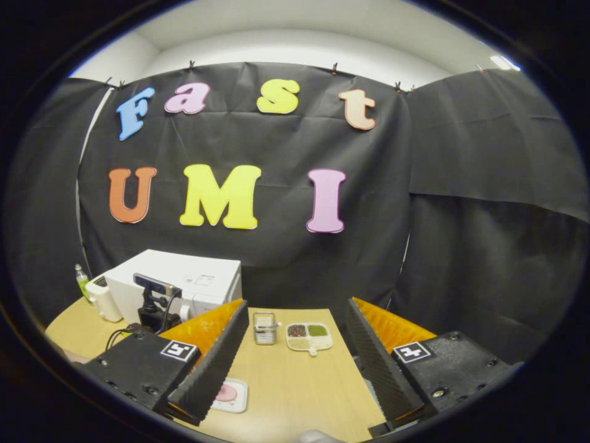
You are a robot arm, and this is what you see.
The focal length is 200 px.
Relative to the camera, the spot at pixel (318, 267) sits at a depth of 0.852 meters.
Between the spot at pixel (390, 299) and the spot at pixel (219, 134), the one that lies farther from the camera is the spot at pixel (390, 299).
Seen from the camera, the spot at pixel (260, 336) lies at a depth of 0.542 meters.
